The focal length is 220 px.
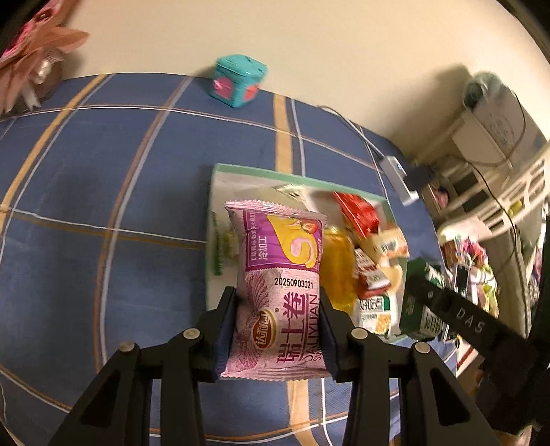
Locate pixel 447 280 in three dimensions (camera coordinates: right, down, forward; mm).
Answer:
(386, 121, 365)

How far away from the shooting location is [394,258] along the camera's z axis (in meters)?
0.326

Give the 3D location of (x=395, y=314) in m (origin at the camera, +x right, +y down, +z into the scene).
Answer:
(0.188, 0.139, 0.284)

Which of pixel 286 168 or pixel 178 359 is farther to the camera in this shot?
pixel 286 168

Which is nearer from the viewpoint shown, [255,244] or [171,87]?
[255,244]

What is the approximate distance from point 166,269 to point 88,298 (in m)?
0.096

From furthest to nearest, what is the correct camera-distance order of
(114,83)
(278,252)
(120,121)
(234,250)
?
1. (114,83)
2. (120,121)
3. (234,250)
4. (278,252)

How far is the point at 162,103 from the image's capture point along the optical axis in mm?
312

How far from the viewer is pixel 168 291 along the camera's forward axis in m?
0.193

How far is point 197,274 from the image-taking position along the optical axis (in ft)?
0.700

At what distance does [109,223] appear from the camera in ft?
0.647

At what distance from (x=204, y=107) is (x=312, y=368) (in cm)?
40.3

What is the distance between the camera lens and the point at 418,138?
1.837 ft

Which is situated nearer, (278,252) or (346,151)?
(278,252)

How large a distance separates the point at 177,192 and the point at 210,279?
11.6 centimetres

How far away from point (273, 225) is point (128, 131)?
0.303m

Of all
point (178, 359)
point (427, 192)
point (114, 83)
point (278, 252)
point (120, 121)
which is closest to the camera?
point (178, 359)

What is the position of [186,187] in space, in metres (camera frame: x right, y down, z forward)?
(-0.109, -0.045, 0.255)

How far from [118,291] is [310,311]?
0.628 ft

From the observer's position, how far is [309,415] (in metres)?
0.175

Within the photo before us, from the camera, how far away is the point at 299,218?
117 mm

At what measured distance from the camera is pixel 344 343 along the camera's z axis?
0.070m

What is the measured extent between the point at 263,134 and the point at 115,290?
320 millimetres
